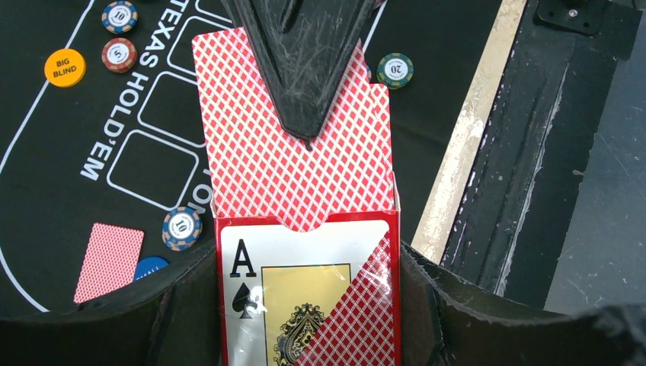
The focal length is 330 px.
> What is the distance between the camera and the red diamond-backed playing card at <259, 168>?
In camera coordinates, the red diamond-backed playing card at <259, 168> has a depth of 11.6 centimeters.
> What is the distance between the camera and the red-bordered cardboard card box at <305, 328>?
In camera coordinates, the red-bordered cardboard card box at <305, 328> has a depth of 11.0 centimeters.
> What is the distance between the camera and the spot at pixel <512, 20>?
In camera coordinates, the spot at pixel <512, 20> has a depth of 38.7 centimeters.
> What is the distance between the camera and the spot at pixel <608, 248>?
In camera coordinates, the spot at pixel <608, 248> has a depth of 33.8 centimeters.
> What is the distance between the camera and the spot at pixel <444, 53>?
In camera coordinates, the spot at pixel <444, 53> has a depth of 38.4 centimeters.
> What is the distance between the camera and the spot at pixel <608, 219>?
In camera coordinates, the spot at pixel <608, 219> has a depth of 34.3 centimeters.
